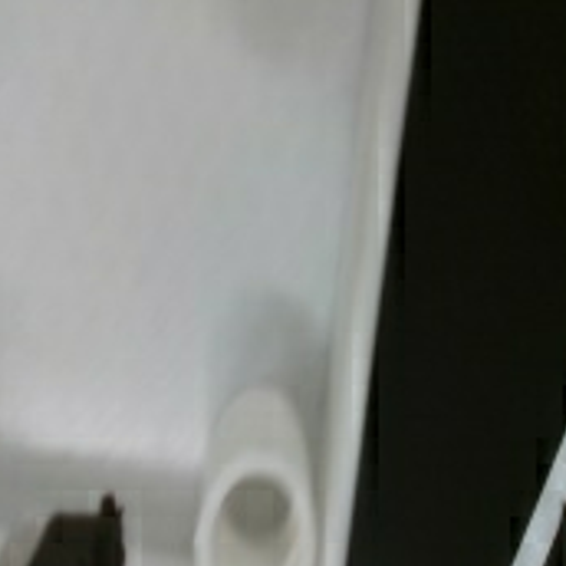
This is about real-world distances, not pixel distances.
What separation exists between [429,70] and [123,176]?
0.09m

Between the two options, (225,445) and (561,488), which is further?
(561,488)

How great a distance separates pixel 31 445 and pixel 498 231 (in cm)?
15.2

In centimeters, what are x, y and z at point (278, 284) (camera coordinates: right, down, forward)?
(-0.2, 0.0, 16.2)

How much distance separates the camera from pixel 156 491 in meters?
0.17

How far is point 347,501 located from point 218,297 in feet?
0.17

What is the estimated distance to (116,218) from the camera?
0.15 metres

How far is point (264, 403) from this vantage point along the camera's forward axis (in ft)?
0.53

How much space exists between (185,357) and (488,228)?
100 mm

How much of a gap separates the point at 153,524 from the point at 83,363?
36mm

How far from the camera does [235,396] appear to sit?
0.544 feet

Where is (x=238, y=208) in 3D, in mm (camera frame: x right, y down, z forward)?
(-13, -13, 158)

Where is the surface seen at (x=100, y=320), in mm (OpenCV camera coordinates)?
(-55, 6, 160)

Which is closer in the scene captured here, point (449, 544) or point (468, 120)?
point (468, 120)

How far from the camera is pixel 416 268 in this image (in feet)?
0.55

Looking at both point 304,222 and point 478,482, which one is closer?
point 304,222

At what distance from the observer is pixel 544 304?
0.564 ft

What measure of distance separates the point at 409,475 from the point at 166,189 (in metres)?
0.10

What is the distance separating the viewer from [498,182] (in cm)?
16.5

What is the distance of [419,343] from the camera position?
0.560 ft

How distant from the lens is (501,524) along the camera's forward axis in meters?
0.18
